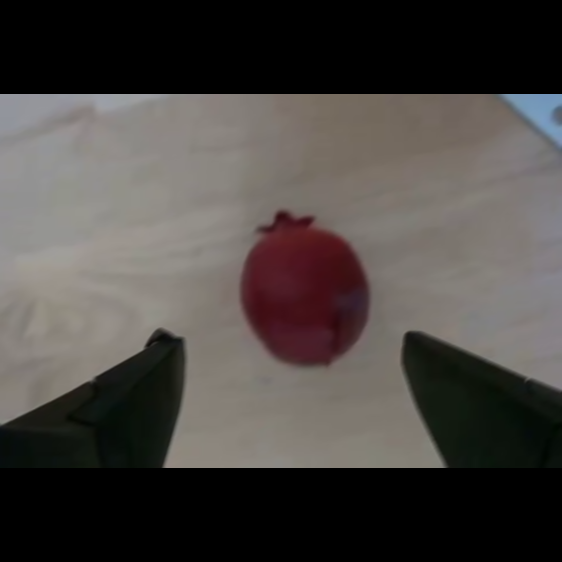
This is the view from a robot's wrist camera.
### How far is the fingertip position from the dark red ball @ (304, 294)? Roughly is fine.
2 cm

